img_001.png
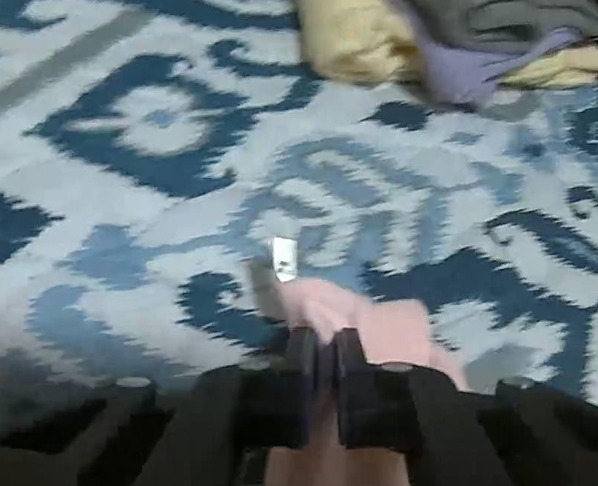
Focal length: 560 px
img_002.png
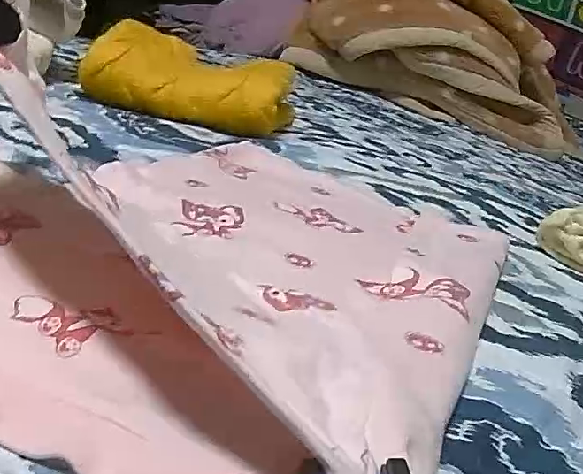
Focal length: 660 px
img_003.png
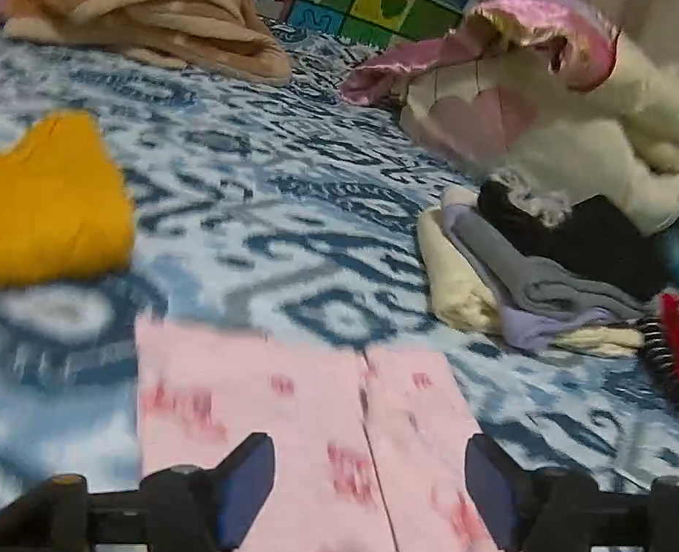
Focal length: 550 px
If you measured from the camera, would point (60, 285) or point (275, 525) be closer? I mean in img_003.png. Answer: point (275, 525)
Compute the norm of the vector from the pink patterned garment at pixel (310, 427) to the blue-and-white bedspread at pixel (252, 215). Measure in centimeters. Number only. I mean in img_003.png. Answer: 26.1
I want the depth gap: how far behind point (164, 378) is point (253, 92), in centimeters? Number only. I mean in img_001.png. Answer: 9.0
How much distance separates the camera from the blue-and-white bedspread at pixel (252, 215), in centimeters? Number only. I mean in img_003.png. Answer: 50.3
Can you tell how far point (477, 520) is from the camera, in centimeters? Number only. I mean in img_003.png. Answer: 26.7
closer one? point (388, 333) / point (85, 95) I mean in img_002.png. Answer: point (388, 333)
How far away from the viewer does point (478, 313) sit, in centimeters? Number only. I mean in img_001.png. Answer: 22.2
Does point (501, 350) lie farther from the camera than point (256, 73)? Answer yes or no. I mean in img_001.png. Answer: No
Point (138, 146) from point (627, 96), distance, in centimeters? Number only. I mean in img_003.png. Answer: 71.8
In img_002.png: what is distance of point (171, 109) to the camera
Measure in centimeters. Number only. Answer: 56.7
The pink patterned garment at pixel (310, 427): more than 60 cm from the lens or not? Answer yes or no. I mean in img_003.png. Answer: No
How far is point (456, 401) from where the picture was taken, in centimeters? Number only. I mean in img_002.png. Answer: 24.4
